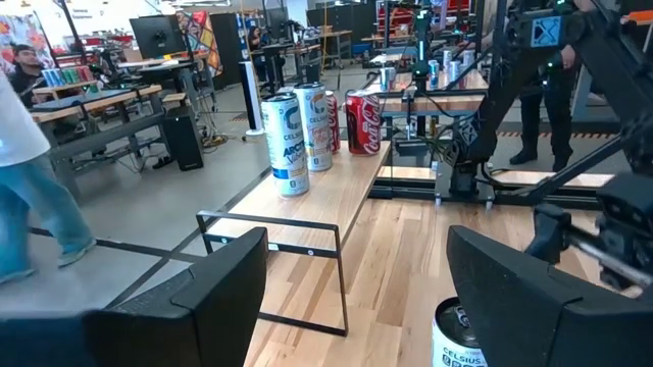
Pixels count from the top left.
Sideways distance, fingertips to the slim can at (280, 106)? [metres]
left 0.082 m
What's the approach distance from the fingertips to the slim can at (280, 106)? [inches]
15.3 in
